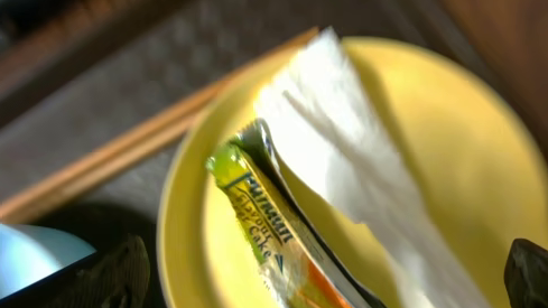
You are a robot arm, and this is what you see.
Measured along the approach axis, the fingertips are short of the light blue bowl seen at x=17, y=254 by 3 in.
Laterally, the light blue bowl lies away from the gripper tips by 6 in to the left.
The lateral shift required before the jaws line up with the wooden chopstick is 3 in to the left.
